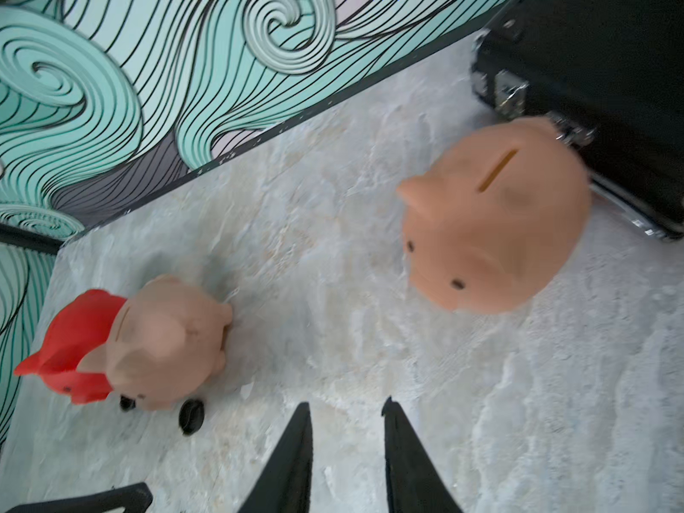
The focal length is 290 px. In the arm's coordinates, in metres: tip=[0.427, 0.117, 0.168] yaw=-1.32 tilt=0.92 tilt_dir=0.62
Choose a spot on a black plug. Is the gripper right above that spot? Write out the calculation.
Black plug: pixel (191, 415)
Where the gripper would land: (430, 394)
Offset right in the image ≈ -0.267 m
Offset up in the image ≈ -0.028 m
Image right, in the arm's axes = (cos(yaw), sin(yaw)) = (cos(-1.32), sin(-1.32)) = (0.248, -0.969)
Image up, in the arm's axes = (-sin(yaw), cos(yaw)) = (0.969, 0.248)
Move = offset right × image right + offset up × image up = -0.267 × (0.248, -0.969) + (-0.028) × (0.969, 0.248) = (-0.093, 0.252) m
Target = tip + move = (0.427, 0.117) + (-0.093, 0.252) = (0.334, 0.369) m
Length of the move = √((-0.093)² + 0.252²) = 0.269 m
Lined up (within 0.02 m)? 0.269 ≥ 0.02, so no
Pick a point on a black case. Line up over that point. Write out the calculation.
Black case: pixel (635, 66)
Where the gripper would land: (430, 394)
Offset right in the image ≈ 0.158 m
Offset up in the image ≈ 0.187 m
Image right, in the arm's axes = (cos(yaw), sin(yaw)) = (cos(-1.32), sin(-1.32)) = (0.248, -0.969)
Image up, in the arm's axes = (-sin(yaw), cos(yaw)) = (0.969, 0.248)
Move = offset right × image right + offset up × image up = 0.158 × (0.248, -0.969) + 0.187 × (0.969, 0.248) = (0.220, -0.107) m
Target = tip + move = (0.427, 0.117) + (0.220, -0.107) = (0.647, 0.010) m
Length of the move = √(0.220² + (-0.107)²) = 0.245 m
Lined up to begin with (within 0.02 m)? 0.245 ≥ 0.02, so no
